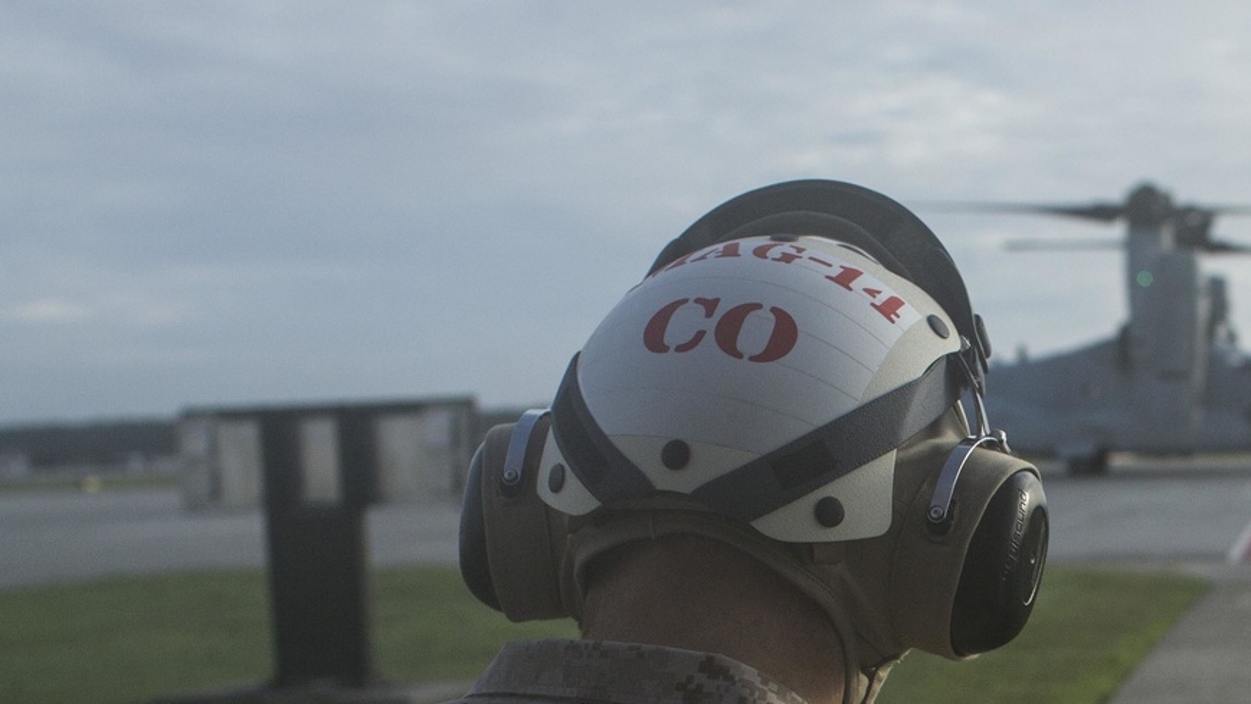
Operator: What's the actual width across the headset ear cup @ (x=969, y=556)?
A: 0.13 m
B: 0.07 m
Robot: B
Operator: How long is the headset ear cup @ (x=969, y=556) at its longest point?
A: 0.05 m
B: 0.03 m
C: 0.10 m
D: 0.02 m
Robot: C
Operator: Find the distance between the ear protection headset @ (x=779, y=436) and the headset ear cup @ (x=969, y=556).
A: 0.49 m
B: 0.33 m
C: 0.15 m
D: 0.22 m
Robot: C
